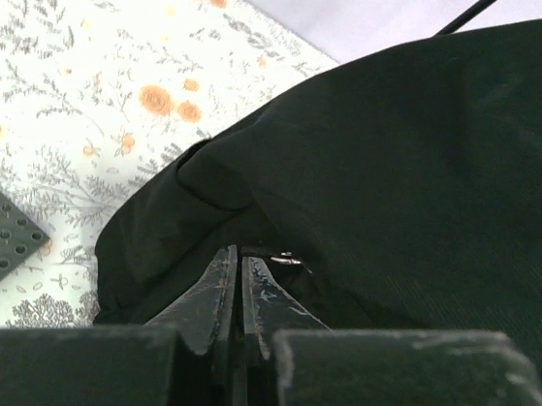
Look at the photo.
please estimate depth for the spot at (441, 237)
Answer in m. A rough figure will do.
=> 0.15
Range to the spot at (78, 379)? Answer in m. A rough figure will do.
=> 0.03
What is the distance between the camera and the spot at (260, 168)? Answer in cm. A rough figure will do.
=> 18
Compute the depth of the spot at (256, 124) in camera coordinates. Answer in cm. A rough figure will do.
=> 19
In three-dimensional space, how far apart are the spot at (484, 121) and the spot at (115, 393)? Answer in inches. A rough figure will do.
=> 6
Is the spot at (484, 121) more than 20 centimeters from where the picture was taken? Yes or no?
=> no
